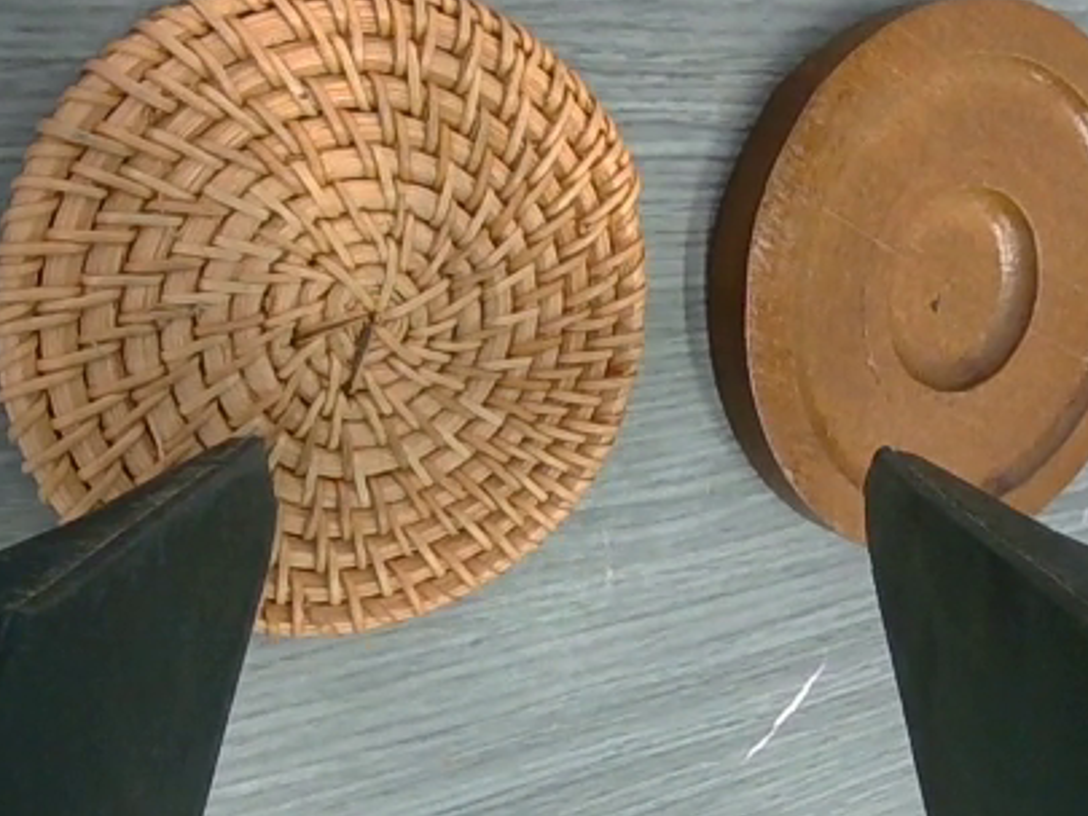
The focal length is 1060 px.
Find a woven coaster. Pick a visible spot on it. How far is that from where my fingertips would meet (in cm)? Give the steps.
Where the fingertips would meet: at (565, 463), depth ≈ 14.9 cm
Woven coaster: at (326, 216), depth ≈ 15.1 cm
Ahead = object depth − fingertip depth = 15.1 − 14.9 = 0.2 cm
Right of the fingertips ≈ -3.4 cm
Down from the fingertips ≈ -3.5 cm
Straight-line distance = √(ahead² + right² + down²) = √(0.2² + (-3.4)² + (-3.5)²) = 4.9 cm
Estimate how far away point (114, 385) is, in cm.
14.2
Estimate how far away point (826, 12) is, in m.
0.188
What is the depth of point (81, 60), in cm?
13.7
